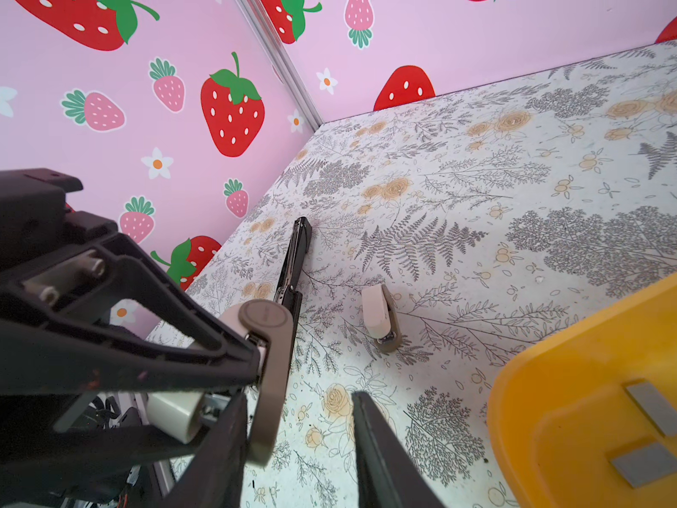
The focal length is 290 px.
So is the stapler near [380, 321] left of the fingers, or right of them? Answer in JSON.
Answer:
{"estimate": "right"}
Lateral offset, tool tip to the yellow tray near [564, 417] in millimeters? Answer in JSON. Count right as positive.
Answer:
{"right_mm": 178}
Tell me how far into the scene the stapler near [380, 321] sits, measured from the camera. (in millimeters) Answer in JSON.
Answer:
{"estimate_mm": 271}
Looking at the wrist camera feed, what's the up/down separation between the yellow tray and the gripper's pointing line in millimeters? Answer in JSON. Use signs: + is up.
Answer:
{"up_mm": -94}
